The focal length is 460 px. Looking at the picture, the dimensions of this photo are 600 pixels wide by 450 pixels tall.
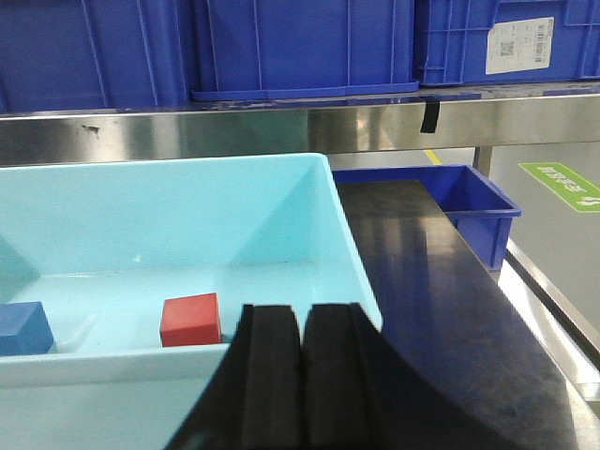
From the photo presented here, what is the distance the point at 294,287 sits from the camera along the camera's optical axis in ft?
1.241

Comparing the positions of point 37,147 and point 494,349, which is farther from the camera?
point 37,147

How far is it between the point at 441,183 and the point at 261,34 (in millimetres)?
830

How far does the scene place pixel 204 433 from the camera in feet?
0.234

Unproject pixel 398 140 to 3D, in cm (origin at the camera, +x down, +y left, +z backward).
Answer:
(-8.3, -11.9, -55.5)

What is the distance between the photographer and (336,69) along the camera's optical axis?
698 millimetres

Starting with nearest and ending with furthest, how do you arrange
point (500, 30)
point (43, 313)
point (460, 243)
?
point (43, 313)
point (460, 243)
point (500, 30)

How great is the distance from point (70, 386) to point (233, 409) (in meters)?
0.141

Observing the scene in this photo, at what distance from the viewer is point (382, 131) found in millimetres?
550

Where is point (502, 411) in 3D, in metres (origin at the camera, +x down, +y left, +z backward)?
(0.114, -0.114, -0.263)

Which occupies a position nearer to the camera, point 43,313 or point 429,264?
point 43,313

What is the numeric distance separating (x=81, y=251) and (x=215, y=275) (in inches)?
4.55

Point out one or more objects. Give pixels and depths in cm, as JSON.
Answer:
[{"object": "red cube", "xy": [189, 320], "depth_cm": 29.2}, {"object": "crate label", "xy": [517, 45], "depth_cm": 70.5}, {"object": "blue cube", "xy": [23, 328], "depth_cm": 29.0}]

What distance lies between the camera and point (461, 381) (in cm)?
28.5

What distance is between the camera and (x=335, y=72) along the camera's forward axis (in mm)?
699

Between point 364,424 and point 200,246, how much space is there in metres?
0.342

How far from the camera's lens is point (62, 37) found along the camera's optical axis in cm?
57.7

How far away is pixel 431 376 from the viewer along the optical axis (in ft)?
0.947
